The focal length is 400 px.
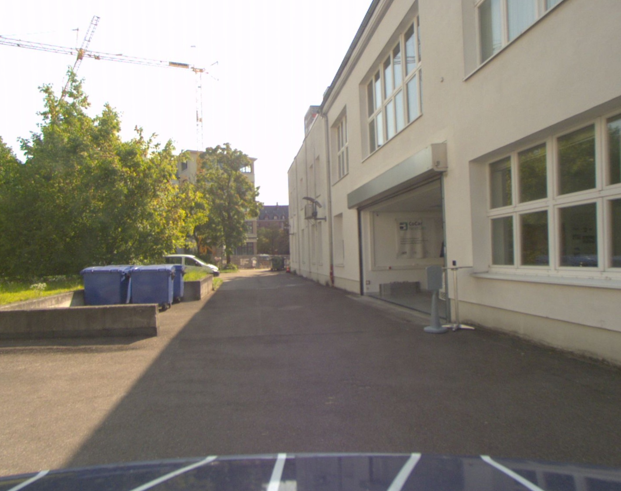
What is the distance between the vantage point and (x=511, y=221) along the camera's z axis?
6938 millimetres

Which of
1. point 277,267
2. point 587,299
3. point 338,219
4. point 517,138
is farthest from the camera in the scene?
point 277,267

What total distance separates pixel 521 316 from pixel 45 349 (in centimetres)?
784

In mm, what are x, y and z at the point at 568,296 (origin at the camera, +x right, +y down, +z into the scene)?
(3292, 657, 5337)

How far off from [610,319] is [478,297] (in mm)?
2624

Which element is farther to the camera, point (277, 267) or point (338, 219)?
point (277, 267)

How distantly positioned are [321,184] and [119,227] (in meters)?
9.93

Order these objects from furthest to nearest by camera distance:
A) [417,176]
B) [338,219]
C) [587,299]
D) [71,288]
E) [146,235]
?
[338,219], [146,235], [71,288], [417,176], [587,299]

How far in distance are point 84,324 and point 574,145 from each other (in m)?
8.28

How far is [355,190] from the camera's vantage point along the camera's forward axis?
1491 centimetres

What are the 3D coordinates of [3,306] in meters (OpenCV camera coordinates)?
(-6.88, 1.36, 8.32)

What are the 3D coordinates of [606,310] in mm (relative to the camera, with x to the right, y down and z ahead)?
(3419, 766, 4869)

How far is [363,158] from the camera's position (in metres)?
14.1

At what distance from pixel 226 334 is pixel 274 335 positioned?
1057 mm

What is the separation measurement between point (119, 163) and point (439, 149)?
468 inches

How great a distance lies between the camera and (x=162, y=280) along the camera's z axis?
11234 millimetres

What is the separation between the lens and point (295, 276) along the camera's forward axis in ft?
95.0

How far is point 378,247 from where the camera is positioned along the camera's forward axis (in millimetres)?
14772

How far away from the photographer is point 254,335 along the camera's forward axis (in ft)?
26.6

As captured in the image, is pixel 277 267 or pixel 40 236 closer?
pixel 40 236

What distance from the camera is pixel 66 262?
1419 cm

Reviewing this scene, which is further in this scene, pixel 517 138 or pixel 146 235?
pixel 146 235

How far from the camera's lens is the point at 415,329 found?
29.4 feet
